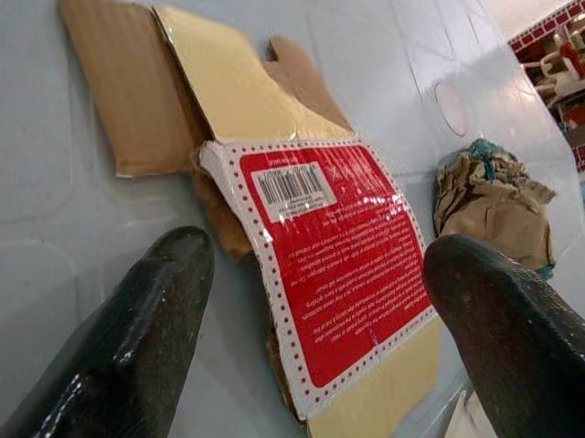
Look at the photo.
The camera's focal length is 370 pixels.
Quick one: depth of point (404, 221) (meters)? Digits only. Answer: 0.161
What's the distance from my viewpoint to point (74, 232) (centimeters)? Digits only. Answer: 9.1
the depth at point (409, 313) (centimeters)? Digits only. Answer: 14.5
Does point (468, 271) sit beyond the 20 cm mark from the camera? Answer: No
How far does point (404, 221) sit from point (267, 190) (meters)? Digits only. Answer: 0.074
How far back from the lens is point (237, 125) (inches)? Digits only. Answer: 4.7
